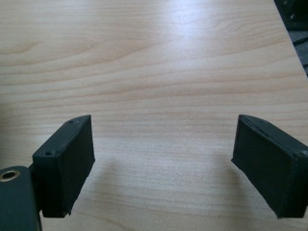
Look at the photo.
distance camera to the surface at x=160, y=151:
11.8 centimeters
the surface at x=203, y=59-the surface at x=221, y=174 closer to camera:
The surface at x=221, y=174
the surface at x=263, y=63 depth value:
14.8 centimeters
